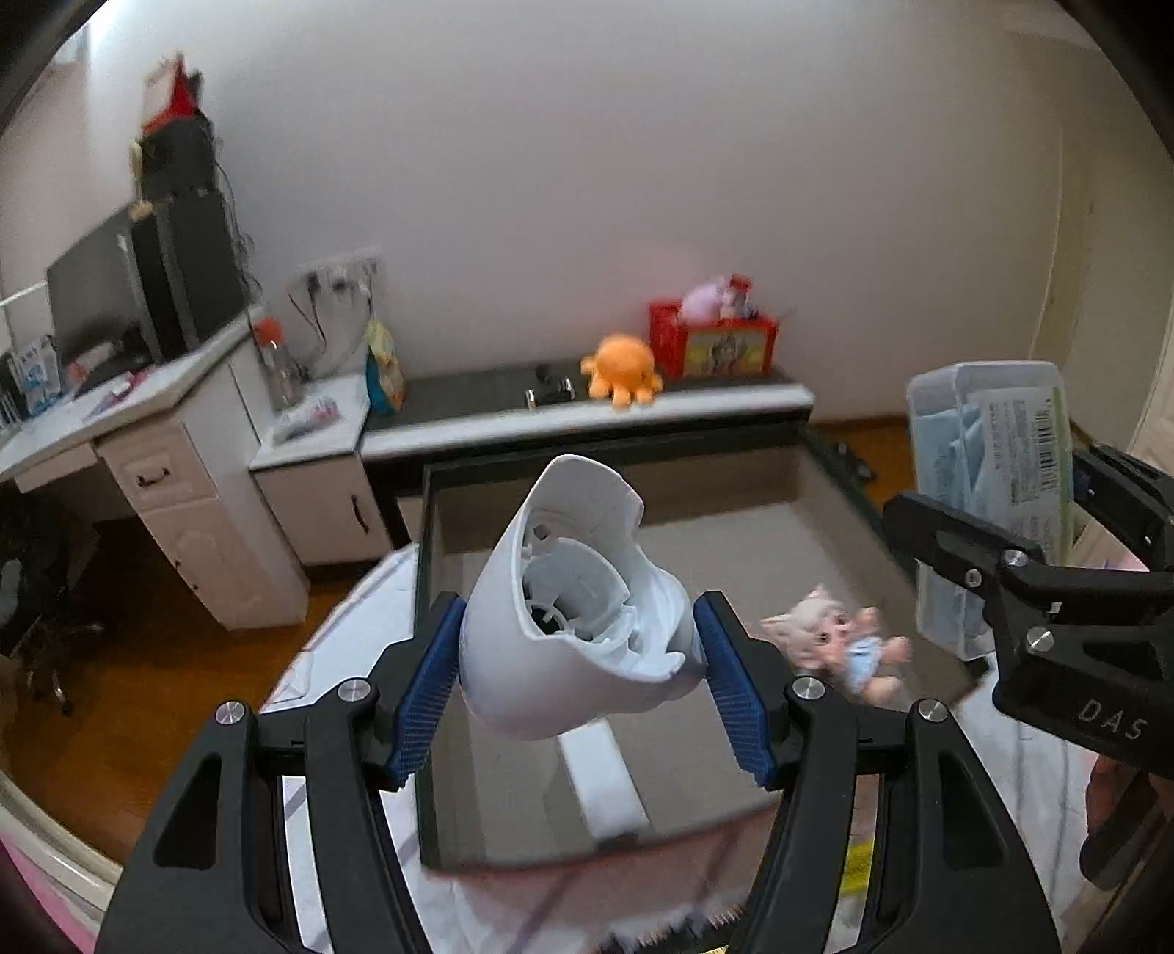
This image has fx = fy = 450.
Which side edge of the frame is the striped cloth located at column 345, row 624 farthest from: right or left?

Right.

Does the right side of the frame lie nearer to the small doll located at column 837, row 639 than the left side does?

Yes.

Between the orange plush located at column 624, row 368 and the small doll located at column 837, row 639, which would max() with key set to pixel x return, the orange plush located at column 624, row 368 or the small doll located at column 837, row 639?

The small doll.

If the image centre were the origin and the x-axis pointed left, would the striped cloth located at column 345, row 624's x value be negative or positive?

Positive.

In OpenGL-style texture coordinates with v = 0 at the bottom of the image, which has the smaller v, the orange plush located at column 624, row 368 or the white strip located at column 606, row 778?

The white strip.

